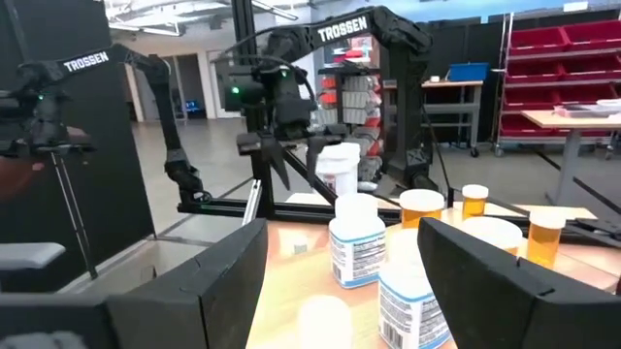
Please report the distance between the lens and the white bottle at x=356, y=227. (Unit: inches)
11.1 in.

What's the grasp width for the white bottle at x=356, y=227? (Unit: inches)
2.0 in.

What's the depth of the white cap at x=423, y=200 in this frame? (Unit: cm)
32.8 cm.

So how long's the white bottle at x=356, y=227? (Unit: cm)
8.8 cm.

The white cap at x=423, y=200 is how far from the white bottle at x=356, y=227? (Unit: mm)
92 mm.

